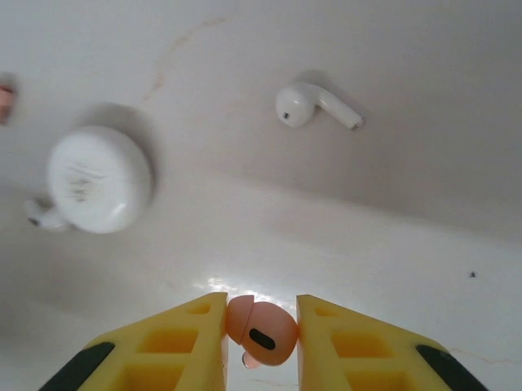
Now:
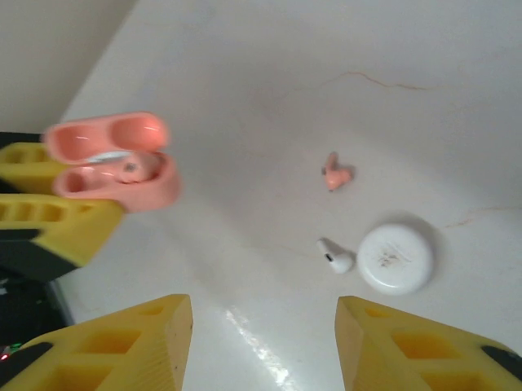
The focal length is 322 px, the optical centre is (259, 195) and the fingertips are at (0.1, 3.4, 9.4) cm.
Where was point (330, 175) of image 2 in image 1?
out of view
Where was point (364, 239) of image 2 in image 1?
[50, 174]
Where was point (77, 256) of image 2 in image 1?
out of view
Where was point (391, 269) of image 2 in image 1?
[91, 199]
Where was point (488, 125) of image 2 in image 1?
out of view
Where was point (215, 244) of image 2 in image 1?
out of view
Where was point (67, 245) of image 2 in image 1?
out of view
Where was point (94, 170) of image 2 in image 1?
out of view
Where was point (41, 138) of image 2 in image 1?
out of view
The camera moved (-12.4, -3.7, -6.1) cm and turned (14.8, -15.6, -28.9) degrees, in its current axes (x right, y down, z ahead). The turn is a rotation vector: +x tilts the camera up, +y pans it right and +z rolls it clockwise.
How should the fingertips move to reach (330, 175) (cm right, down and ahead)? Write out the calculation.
Same point in image 1: out of view, so can't triangulate
Estimated depth ≈ 25.8 cm
Right of the camera = (x − centre x) × depth / focal length = (330 − 259) × 25.8 / 322 = 5.7 cm
Down from the camera = (y − centre y) × depth / focal length = (175 − 195) × 25.8 / 322 = -1.6 cm
Offset = (right, down, depth) − fingertips = (5.7, -1.6, 25.8) − (0.1, 3.4, 9.4) = (5.6, -5.0, 16.4) cm
Between the fingers? no
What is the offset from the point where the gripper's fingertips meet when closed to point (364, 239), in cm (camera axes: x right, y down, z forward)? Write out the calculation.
Same point in image 1: (50, 174)
Lens distortion: small
With the camera's turn undone = (50, 174) rotated by (-14.8, 15.6, 28.9) degrees = (169, 186)
Disparity in x = 169 − 364 = -195 px
Pixels from centre = 169 − 259 = -90 px
Depth = (focal length × move right − pixels from centre × move ahead) / disparity = (322 × (-12.4) − (-90) × (-6.1)) / (-195) = (-3992.8 − 549) / (-195) = -4541.8 / (-195) = 23.3 cm
Right of the camera = (x − centre x) × depth / focal length = (364 − 259) × 23.3 / 322 = 7.6 cm
Down from the camera = (y − centre y) × depth / focal length = (239 − 195) × 23.3 / 322 = 3.2 cm
Offset = (right, down, depth) − fingertips = (7.6, 3.2, 23.3) − (0.1, 3.4, 9.4) = (7.5, -0.2, 13.9) cm
Between the fingers? no
